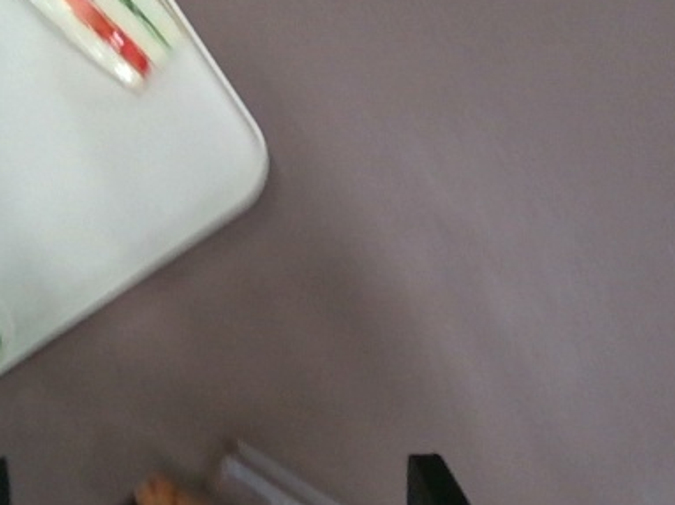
Q: Range to the spot at <7, 71>? Give it in meters.
A: 0.401
Q: How far off is the spot at <23, 159> from whoever took this picture? Give it in meters.
A: 0.400
Q: Is the spot at <69, 414> less than 0.92 m away from where the picture was taken?
A: Yes
Q: The spot at <23, 159> and the spot at <585, 69>: distance? Give it in meters.
A: 0.331
Q: From this vantage point, how far off is the spot at <222, 2>? Give it in meters.
A: 0.393
